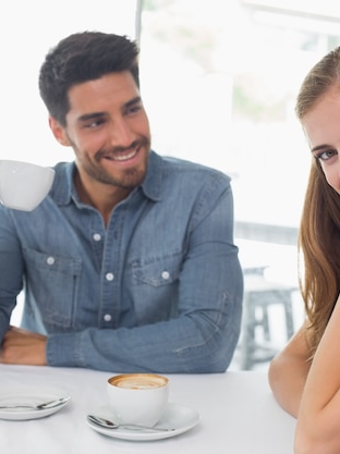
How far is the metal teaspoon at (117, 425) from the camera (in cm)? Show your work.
Opposite edges: (87, 415), (174, 430)
Physical size across the line of sight ≈ 13.7 cm
Size in the image = √((174 − 87)² + (430 − 415)²) = 88 px
Focal length ≈ 770 px
Depth = focal length × physical size / size in the image = 770 × 13.7 / 88 = 119.9 cm
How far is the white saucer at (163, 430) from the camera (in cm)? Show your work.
Opposite edges: (89, 425), (199, 420)
Physical size across the line of sight ≈ 17.5 cm
Size in the image = √((199 − 89)² + (425 − 420)²) = 110 px
Depth = focal length × physical size / size in the image = 770 × 17.5 / 110 = 122.5 cm
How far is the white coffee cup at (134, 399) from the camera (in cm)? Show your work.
Opposite edges: (107, 398), (168, 398)
Physical size across the line of sight ≈ 9.4 cm
Size in the image = 168 − 107 = 61 px
Depth = focal length × physical size / size in the image = 770 × 9.4 / 61 = 118.7 cm
